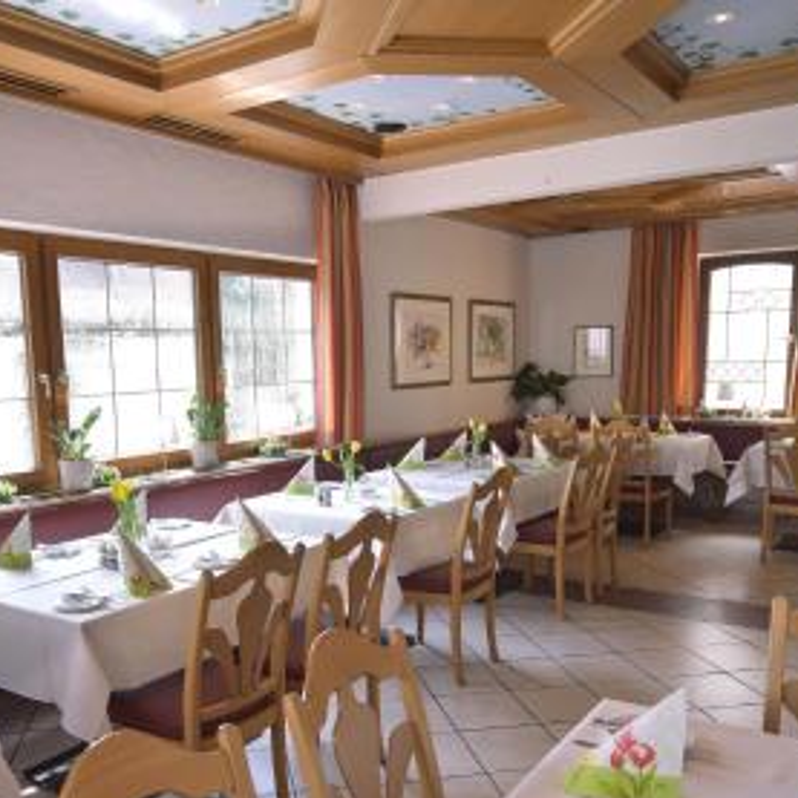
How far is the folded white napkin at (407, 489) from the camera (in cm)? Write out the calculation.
Opposite edges: (391, 467), (424, 507)
True size ≈ 24.1 cm
Size in the image = sqrt((424 - 391)^2 + (507 - 467)^2) = 52 px
Focal length ≈ 840 px
Depth = focal length * true size / size in the image = 840 * 24.1 / 52 = 389.3 cm
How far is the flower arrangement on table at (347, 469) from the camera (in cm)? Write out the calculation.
Opposite edges: (348, 439), (348, 496)
True size ≈ 28.7 cm
Size in the image = 496 - 439 = 57 px
Depth = focal length * true size / size in the image = 840 * 28.7 / 57 = 422.9 cm
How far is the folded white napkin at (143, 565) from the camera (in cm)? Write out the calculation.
Opposite edges: (116, 533), (164, 591)
True size ≈ 23.2 cm
Size in the image = sqrt((164 - 116)^2 + (591 - 533)^2) = 75 px
Depth = focal length * true size / size in the image = 840 * 23.2 / 75 = 259.8 cm
